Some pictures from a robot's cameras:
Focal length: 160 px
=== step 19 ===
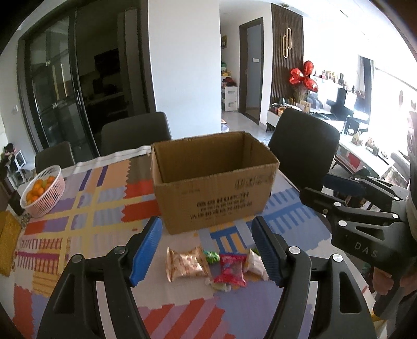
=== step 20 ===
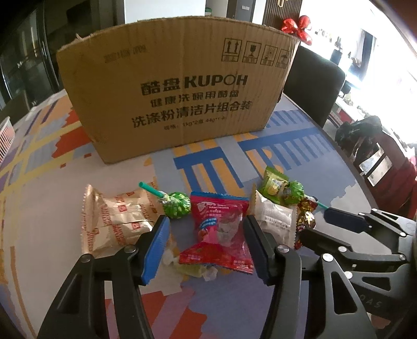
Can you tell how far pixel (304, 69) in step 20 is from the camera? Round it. 18 inches
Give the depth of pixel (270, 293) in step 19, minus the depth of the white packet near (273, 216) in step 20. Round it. 4 inches
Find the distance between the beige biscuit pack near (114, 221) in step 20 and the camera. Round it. 4 inches
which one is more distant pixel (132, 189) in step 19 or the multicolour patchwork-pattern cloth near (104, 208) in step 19 pixel (132, 189) in step 19
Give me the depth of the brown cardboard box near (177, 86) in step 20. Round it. 5 inches
